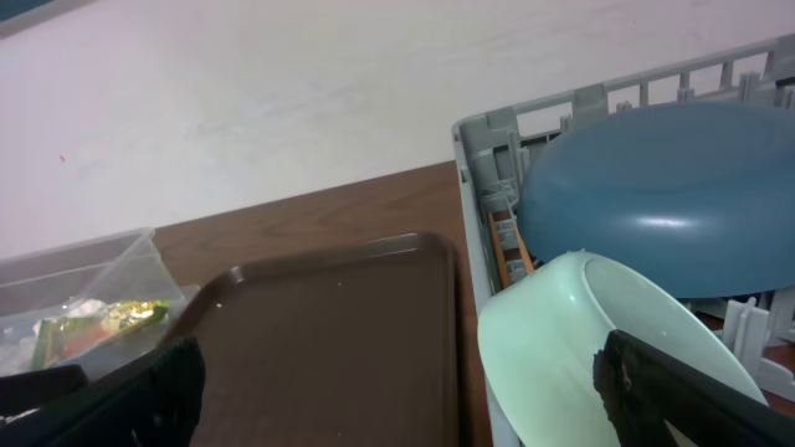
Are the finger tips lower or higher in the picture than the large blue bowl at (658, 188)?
The finger tips are lower in the picture.
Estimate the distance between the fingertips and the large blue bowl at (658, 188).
Measured from the fingertips, the large blue bowl is 215 millimetres away.
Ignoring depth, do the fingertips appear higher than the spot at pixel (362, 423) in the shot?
Yes.
